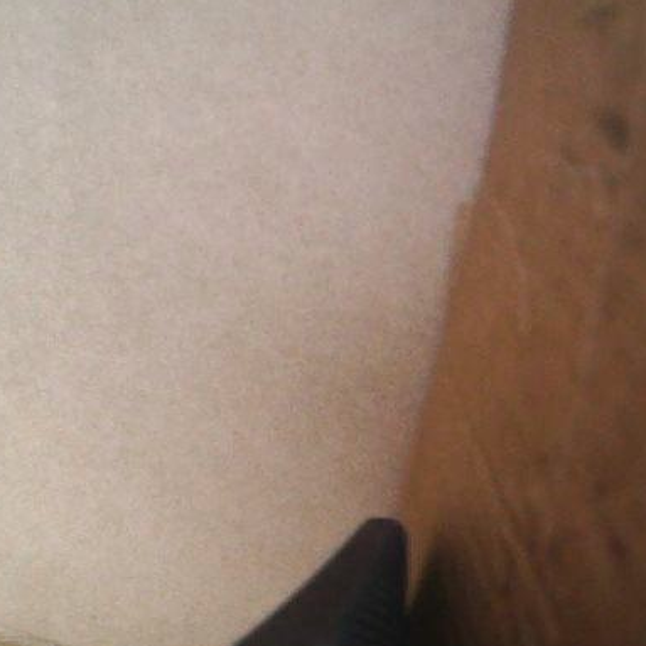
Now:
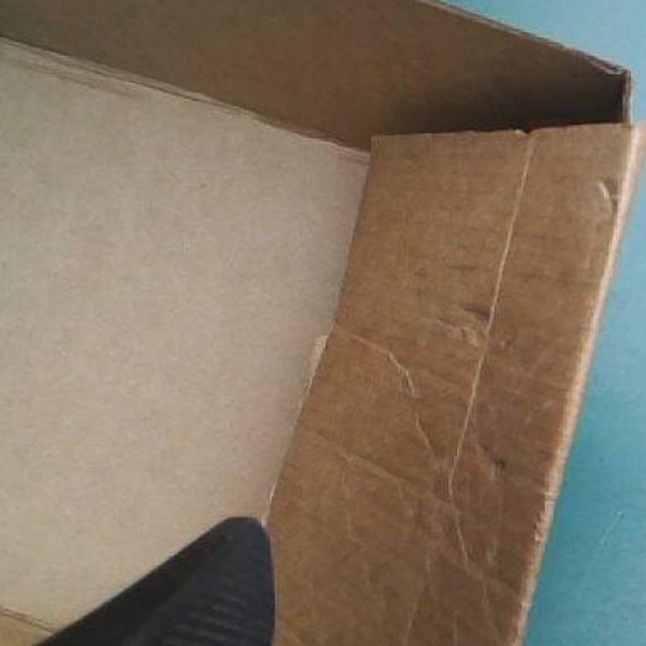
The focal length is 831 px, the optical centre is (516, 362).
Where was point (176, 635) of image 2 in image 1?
on the gripper
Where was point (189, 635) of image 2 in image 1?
on the gripper
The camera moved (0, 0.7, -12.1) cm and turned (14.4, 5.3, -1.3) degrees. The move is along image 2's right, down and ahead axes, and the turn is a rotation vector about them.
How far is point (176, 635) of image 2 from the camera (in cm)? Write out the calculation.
In image 1: it moves with the camera, so can't triangulate
Estimated depth: about 9.1 cm
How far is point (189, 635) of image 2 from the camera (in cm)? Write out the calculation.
In image 1: it moves with the camera, so can't triangulate
Estimated depth: about 9.4 cm
